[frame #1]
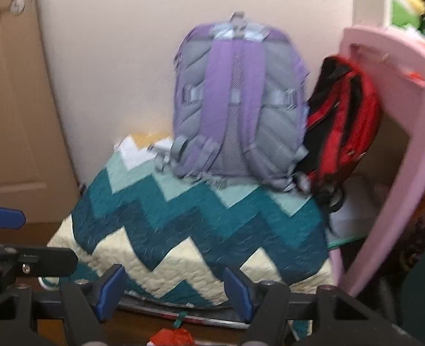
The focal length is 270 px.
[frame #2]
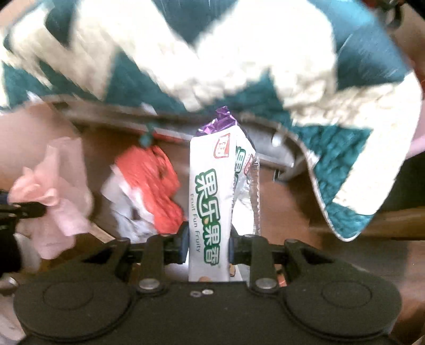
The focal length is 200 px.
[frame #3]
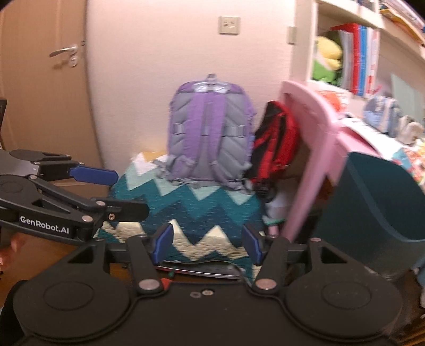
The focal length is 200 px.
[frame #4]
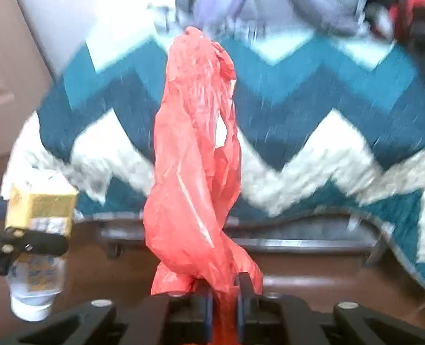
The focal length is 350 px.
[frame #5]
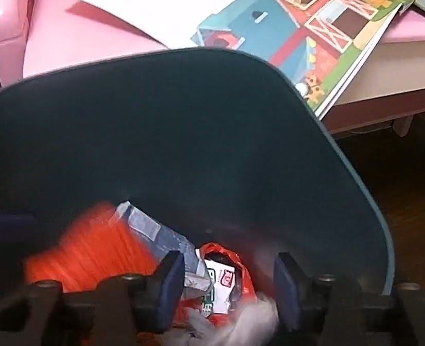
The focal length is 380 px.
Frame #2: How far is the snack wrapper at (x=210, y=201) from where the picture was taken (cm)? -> The z-distance from the camera to the snack wrapper at (x=210, y=201) is 11.7 centimeters.
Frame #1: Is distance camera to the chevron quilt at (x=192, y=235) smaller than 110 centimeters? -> Yes
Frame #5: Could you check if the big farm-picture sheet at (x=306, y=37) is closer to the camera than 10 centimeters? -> No
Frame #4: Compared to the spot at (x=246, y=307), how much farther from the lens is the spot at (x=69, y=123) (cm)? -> Relative to the camera, the spot at (x=69, y=123) is deeper than the spot at (x=246, y=307) by 36.1 centimeters.
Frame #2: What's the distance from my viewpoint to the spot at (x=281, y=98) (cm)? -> In camera coordinates, the spot at (x=281, y=98) has a depth of 19.6 centimeters.
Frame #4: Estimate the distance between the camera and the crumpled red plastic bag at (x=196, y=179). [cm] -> From where the picture was taken, the crumpled red plastic bag at (x=196, y=179) is about 12.6 centimeters away.
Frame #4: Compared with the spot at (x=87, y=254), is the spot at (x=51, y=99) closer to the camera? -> Yes
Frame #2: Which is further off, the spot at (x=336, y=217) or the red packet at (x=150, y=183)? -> In terms of distance to the camera, between the spot at (x=336, y=217) and the red packet at (x=150, y=183) the larger belongs to the red packet at (x=150, y=183).
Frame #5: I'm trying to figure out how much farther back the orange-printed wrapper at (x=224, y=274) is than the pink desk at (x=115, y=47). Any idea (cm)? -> Along the optical axis, the orange-printed wrapper at (x=224, y=274) is offset behind the pink desk at (x=115, y=47) by 9.0 centimeters.
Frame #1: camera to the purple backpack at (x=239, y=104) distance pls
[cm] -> Seen from the camera, the purple backpack at (x=239, y=104) lies at a depth of 64.4 centimeters.
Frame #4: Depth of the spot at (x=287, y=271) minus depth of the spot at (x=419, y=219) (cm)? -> The extra depth of the spot at (x=287, y=271) over the spot at (x=419, y=219) is 24.7 centimeters.
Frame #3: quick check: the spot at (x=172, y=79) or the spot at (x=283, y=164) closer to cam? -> From the camera's viewpoint, the closer of the spot at (x=172, y=79) and the spot at (x=283, y=164) is the spot at (x=283, y=164).
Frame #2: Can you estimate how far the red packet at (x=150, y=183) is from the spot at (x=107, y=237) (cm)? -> The spot at (x=107, y=237) and the red packet at (x=150, y=183) are 17.5 centimeters apart.
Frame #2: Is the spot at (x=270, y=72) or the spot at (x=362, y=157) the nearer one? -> Of the two, the spot at (x=270, y=72) and the spot at (x=362, y=157), the one nearest the camera is the spot at (x=270, y=72).
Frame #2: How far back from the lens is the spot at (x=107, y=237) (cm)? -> The spot at (x=107, y=237) appears at a camera distance of 39.4 centimeters.
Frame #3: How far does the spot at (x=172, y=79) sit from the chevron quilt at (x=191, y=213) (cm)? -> The spot at (x=172, y=79) lies at a distance from the chevron quilt at (x=191, y=213) of about 58.7 centimeters.
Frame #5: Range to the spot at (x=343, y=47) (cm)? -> Relative to the camera, the spot at (x=343, y=47) sits at a depth of 27.1 centimeters.
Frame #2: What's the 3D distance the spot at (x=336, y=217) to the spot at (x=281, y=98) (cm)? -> The distance from the spot at (x=336, y=217) to the spot at (x=281, y=98) is 20.2 centimeters.
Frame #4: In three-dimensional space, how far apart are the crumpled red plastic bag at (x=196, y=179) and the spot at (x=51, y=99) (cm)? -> In the real scene, the crumpled red plastic bag at (x=196, y=179) and the spot at (x=51, y=99) are separated by 47.6 centimeters, point to point.
